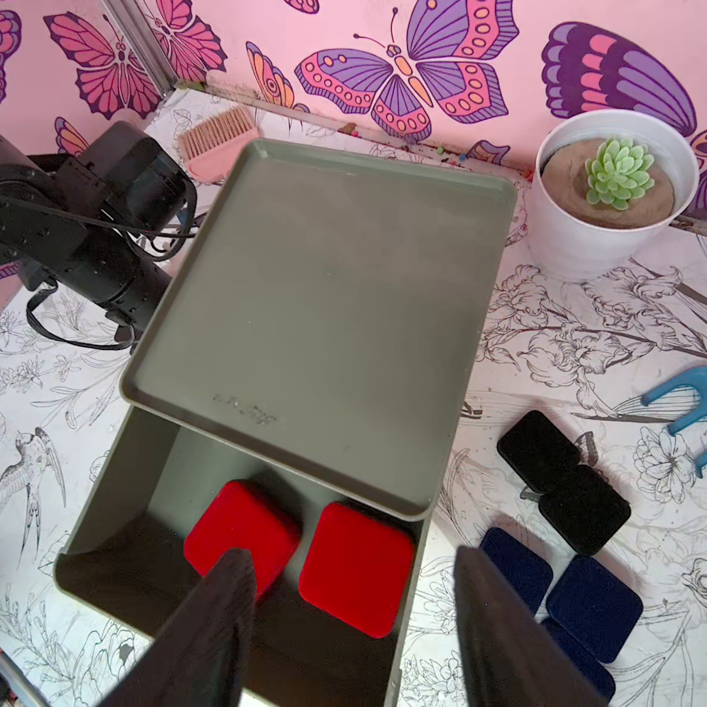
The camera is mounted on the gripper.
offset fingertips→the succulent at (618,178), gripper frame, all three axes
right by 0.227 metres / up by 0.056 metres / forward by 0.307 metres

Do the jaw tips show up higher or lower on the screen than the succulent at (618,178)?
lower

